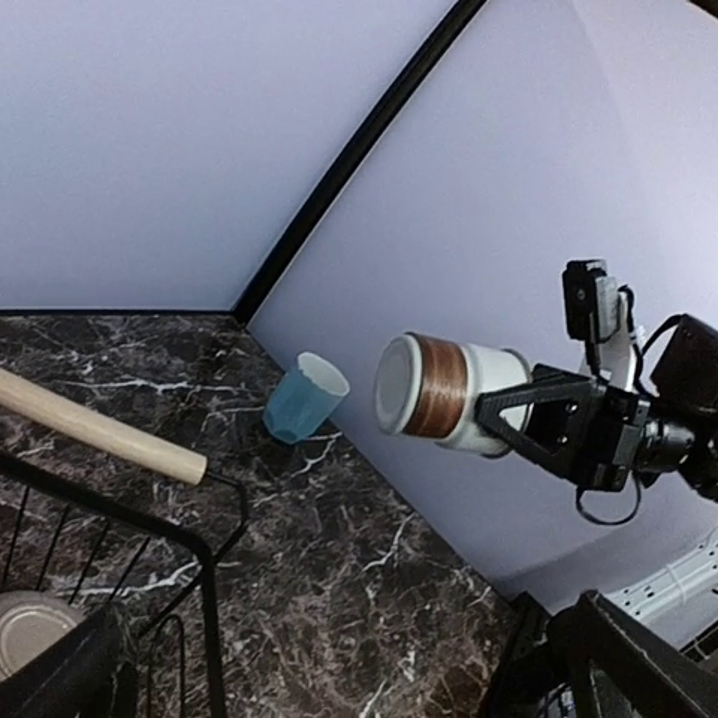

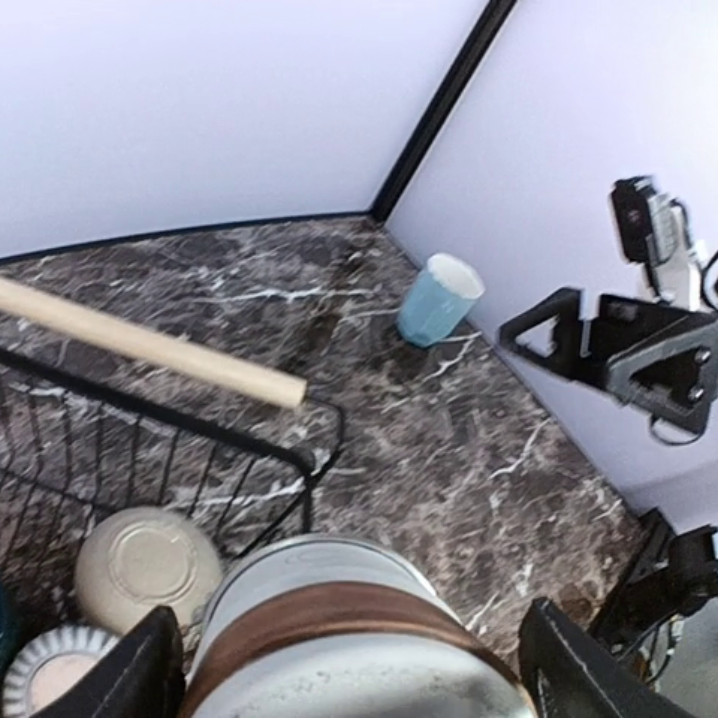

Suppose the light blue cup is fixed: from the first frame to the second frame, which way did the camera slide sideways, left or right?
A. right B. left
B
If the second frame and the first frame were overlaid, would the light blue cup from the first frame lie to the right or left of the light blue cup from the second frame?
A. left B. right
A
